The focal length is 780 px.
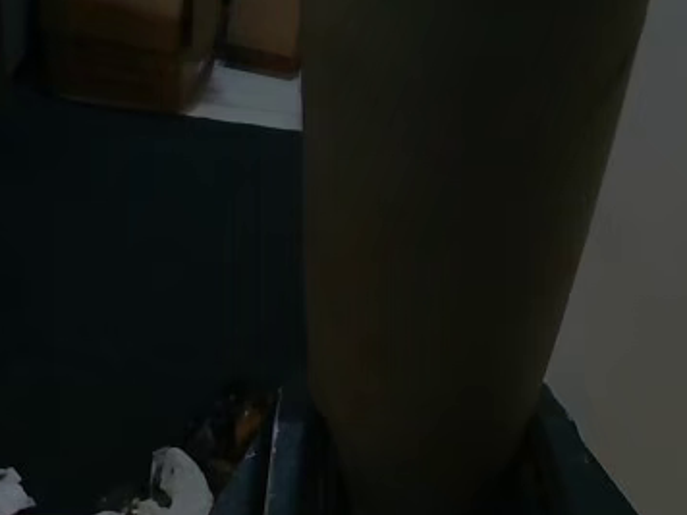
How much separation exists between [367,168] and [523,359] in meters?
0.023

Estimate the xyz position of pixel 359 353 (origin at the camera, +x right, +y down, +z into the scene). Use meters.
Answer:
(0.001, 0.008, 0.069)

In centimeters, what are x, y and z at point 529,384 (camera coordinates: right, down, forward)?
(1.7, 1.2, 7.4)

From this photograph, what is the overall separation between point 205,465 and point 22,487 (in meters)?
0.187

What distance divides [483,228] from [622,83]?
1.6cm

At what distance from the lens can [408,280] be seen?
0.063 meters

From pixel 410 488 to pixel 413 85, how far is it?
4.1 cm

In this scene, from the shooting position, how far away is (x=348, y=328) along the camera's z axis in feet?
0.224

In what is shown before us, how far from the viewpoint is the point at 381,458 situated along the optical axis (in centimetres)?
7.6

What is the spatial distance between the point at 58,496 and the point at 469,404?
816 mm

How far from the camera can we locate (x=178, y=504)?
69.7 cm

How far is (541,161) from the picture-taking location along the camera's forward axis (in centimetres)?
6.0

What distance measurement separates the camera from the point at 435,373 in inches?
2.68

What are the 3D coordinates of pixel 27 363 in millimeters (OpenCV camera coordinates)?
(-373, 125, 934)

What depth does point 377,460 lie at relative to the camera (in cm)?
7.6

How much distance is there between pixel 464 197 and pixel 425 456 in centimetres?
2.8

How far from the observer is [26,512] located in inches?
30.57

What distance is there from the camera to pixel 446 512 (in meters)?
0.081
